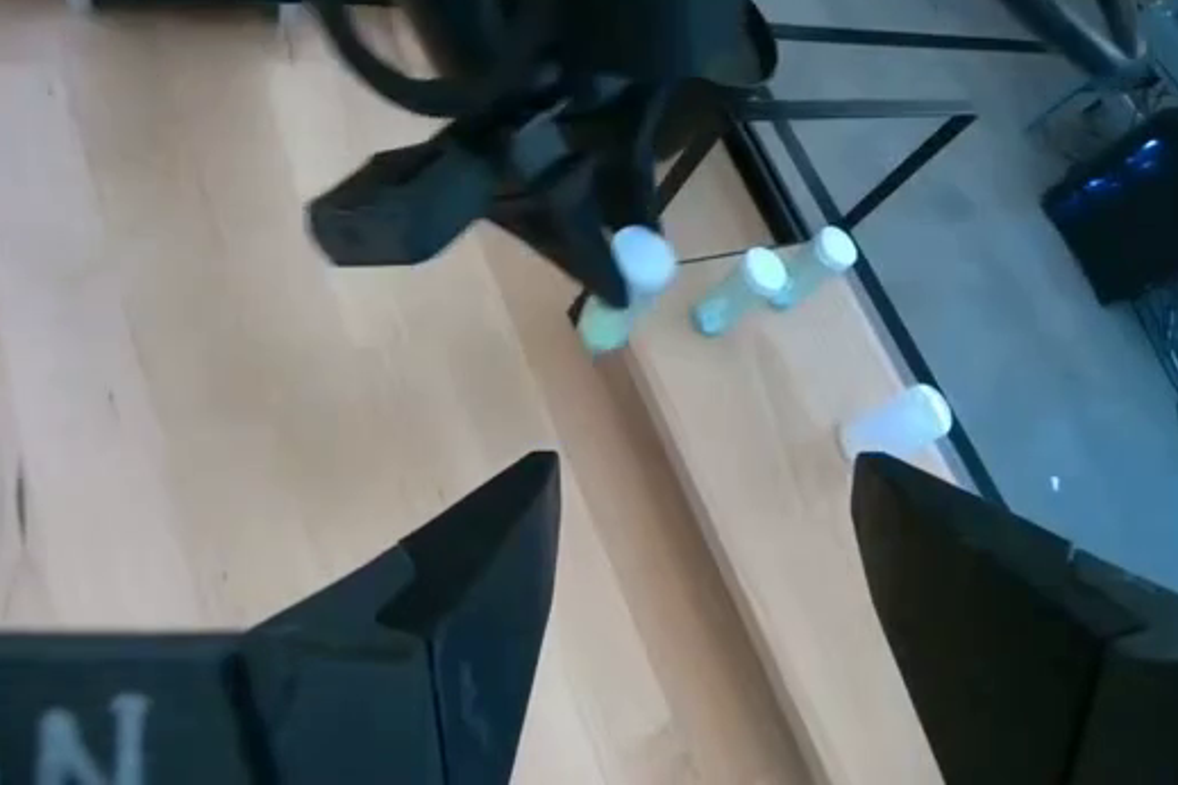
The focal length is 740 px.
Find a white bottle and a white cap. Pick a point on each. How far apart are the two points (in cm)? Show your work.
White bottle: at (827, 255), depth: about 43.6 cm
White cap: at (641, 250), depth: about 28.8 cm
Gap in the image plane: about 11.5 cm
Depth gap = 43.6 - 28.8 = 14.8 cm
Total distance = sqrt(gap in the image plane^2 + depth gap^2) = sqrt(11.5^2 + 14.8^2) = 18.7 cm
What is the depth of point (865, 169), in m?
2.30
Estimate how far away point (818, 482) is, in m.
0.43
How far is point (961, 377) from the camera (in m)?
2.07
